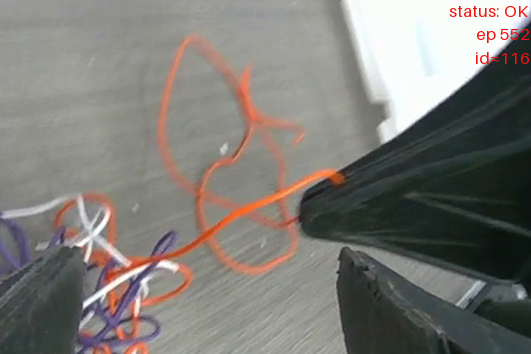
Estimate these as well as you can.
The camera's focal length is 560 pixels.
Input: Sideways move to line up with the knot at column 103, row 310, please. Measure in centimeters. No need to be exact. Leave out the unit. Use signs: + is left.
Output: 5
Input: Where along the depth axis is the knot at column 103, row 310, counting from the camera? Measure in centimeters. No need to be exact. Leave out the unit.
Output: 24
